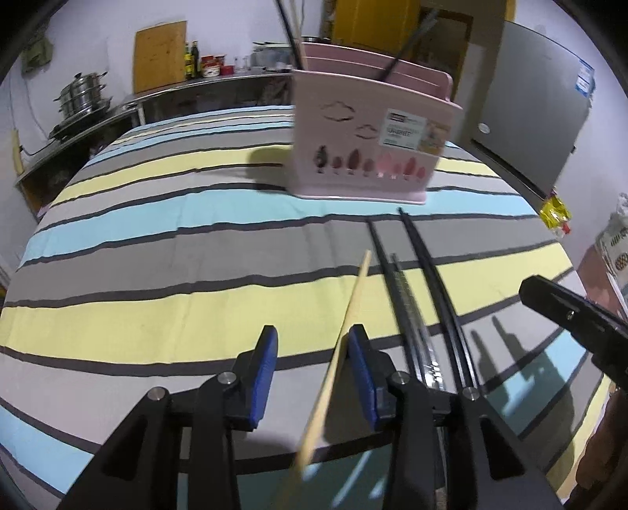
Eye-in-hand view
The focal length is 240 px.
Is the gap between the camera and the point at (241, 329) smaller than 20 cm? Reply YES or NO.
YES
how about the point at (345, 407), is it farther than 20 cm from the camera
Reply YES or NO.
NO
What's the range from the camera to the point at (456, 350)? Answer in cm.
roughly 12.6 cm
